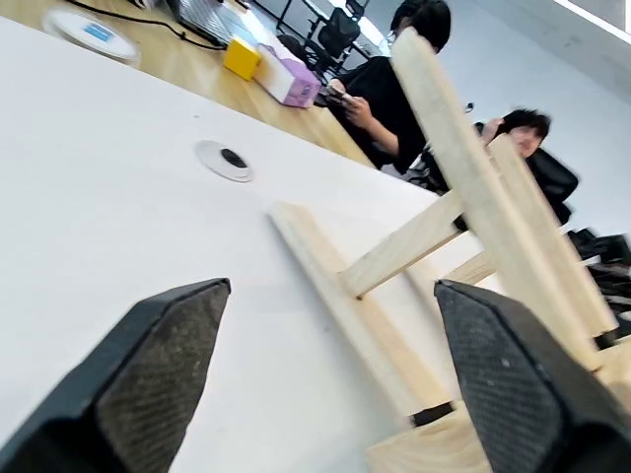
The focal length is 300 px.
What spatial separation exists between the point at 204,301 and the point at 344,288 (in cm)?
18.4

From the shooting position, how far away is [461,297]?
0.08 metres

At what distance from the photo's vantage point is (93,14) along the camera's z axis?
0.40 meters

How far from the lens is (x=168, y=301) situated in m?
0.07

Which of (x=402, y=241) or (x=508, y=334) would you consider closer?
(x=508, y=334)

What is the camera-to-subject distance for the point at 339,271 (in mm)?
273

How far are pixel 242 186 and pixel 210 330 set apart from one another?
0.26m

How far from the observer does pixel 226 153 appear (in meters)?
0.35

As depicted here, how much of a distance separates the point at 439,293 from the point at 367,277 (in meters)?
0.15

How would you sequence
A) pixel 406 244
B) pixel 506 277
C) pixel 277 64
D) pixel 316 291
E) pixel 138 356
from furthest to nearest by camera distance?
pixel 277 64 → pixel 316 291 → pixel 406 244 → pixel 506 277 → pixel 138 356

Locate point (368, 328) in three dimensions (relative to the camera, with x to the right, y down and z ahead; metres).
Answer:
(0.034, 0.055, 0.237)

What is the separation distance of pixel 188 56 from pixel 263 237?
17.09 inches

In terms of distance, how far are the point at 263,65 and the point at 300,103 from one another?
0.334 feet

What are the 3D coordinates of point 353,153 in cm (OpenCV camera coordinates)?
(6.7, -25.8, 72.2)

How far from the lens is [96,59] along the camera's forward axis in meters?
0.32

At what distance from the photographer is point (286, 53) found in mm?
656

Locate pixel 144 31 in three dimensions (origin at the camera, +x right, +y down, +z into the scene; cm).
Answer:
(-28.7, -36.3, 47.1)

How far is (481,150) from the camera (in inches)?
6.27

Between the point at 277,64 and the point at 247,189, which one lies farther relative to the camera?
the point at 277,64

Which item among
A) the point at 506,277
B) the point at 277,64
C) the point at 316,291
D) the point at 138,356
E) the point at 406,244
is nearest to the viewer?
the point at 138,356

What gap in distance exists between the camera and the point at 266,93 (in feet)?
2.04
